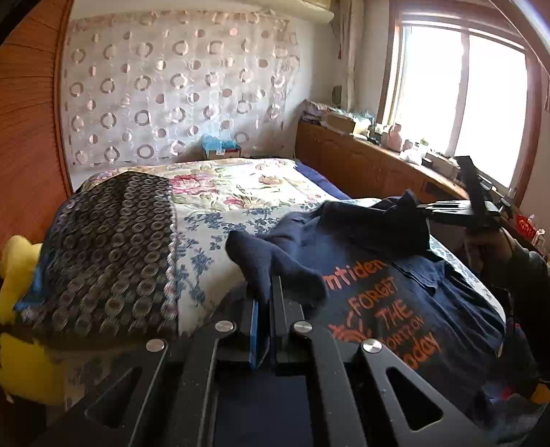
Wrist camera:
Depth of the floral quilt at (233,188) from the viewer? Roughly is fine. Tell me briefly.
The range from the camera to the floral quilt at (233,188) is 3 ft.
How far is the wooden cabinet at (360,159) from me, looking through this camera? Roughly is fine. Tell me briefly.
Seen from the camera, the wooden cabinet at (360,159) lies at a depth of 5 ft.
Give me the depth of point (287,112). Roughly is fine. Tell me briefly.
From the viewpoint of this photo, point (287,112) is 7 ft away.
